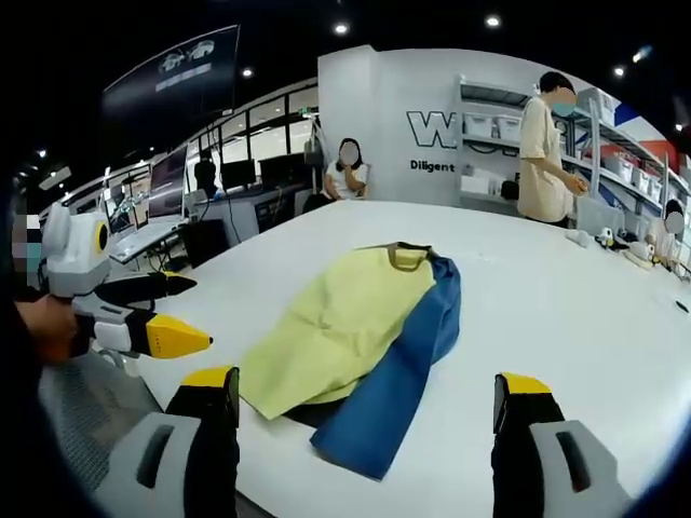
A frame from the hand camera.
which farther the point at (x=241, y=123) or the point at (x=265, y=390): point at (x=241, y=123)
distance camera to the point at (x=498, y=337) (mm): 273
estimated depth of the point at (x=268, y=345) (mm): 281
